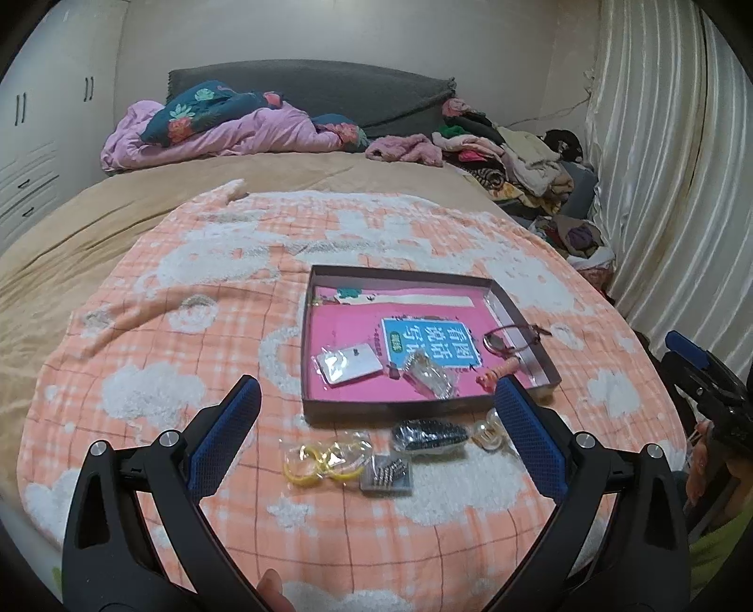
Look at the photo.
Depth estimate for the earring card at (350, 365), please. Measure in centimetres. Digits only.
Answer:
30.8
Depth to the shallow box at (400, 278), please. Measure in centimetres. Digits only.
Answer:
44.2
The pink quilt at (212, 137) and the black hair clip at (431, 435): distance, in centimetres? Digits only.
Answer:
150.5
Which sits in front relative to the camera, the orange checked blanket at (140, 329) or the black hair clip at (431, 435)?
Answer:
black hair clip
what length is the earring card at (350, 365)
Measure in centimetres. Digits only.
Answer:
6.9
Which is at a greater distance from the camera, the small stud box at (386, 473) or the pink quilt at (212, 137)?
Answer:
pink quilt
